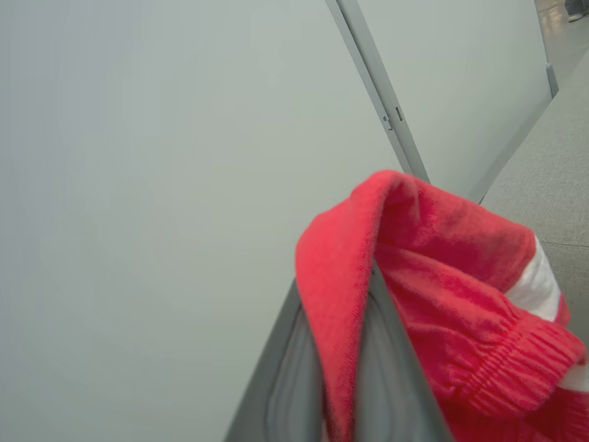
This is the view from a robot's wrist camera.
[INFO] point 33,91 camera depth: 14.5 in
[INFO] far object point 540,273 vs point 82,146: point 82,146
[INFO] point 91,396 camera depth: 17.3 in
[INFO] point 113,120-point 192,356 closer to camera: point 113,120
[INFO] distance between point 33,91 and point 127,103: 3.9 in
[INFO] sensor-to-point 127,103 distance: 16.6 in
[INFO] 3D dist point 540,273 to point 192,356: 20.1 in
